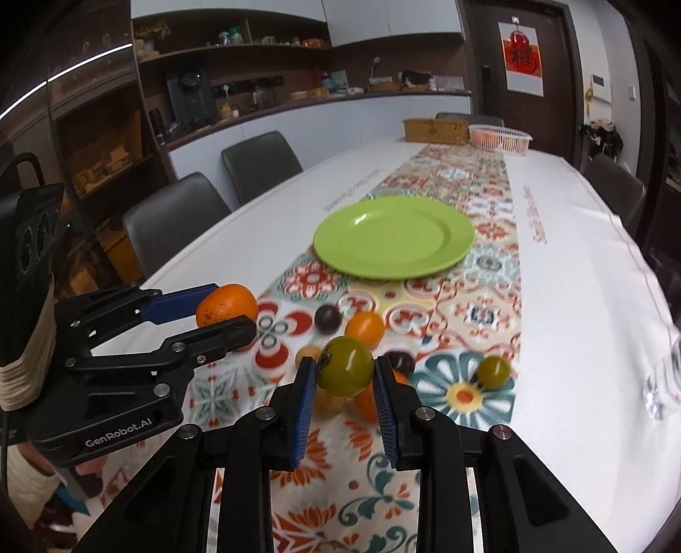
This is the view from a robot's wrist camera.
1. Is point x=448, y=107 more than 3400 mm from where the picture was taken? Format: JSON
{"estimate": false}
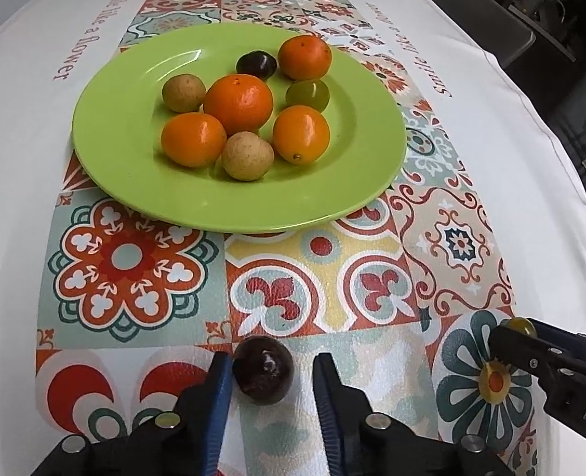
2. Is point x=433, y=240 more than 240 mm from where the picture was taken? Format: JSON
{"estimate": false}
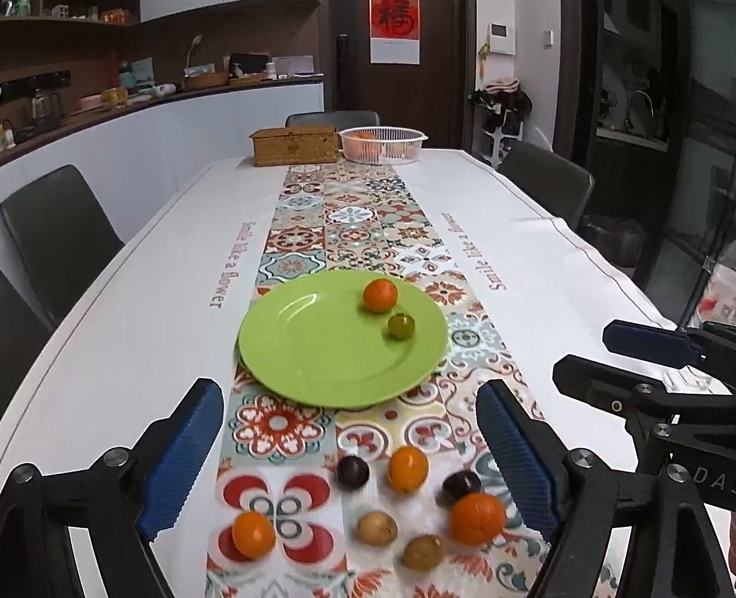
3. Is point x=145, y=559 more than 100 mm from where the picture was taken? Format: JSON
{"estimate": false}
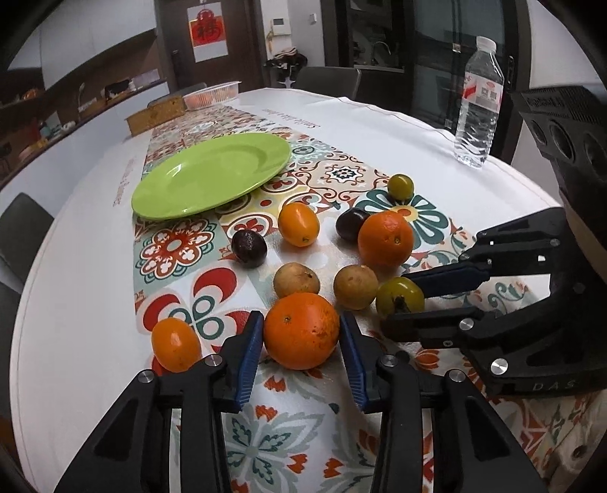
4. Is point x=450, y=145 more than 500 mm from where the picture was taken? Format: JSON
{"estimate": false}
